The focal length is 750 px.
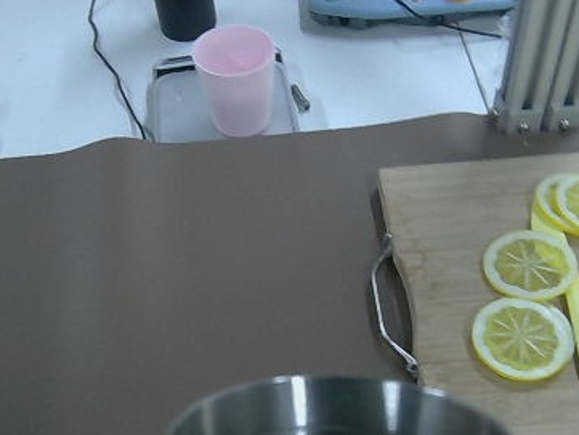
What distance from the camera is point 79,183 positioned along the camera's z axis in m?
0.609

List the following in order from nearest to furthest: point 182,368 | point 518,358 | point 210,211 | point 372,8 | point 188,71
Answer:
point 518,358
point 182,368
point 210,211
point 188,71
point 372,8

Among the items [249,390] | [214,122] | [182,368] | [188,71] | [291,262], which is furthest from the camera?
[188,71]

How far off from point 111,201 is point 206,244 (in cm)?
9.4

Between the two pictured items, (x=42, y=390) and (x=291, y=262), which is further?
(x=291, y=262)

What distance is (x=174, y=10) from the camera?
0.886 m

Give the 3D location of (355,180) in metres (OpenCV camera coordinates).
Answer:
(0.052, -0.029, 0.594)

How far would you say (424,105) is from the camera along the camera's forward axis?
818 mm

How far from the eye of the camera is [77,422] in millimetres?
463

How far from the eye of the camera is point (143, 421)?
1.514 feet

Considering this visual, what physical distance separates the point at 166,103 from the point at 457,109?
30.9cm

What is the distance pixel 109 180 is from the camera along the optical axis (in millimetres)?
607

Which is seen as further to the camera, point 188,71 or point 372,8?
point 372,8

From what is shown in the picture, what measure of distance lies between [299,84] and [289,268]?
14.40 inches

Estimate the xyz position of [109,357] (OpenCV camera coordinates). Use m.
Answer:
(-0.121, 0.094, 0.494)

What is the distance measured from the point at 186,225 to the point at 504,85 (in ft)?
0.887

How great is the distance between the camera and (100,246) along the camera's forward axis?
56.3 cm

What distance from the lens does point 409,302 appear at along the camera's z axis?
0.496m

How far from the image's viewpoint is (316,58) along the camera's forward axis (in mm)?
882

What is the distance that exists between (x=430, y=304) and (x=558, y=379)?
0.296 ft

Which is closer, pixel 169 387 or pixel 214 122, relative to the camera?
pixel 169 387

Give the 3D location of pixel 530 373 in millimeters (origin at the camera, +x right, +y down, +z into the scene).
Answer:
(143, 93, 443)

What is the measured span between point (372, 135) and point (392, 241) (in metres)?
0.129
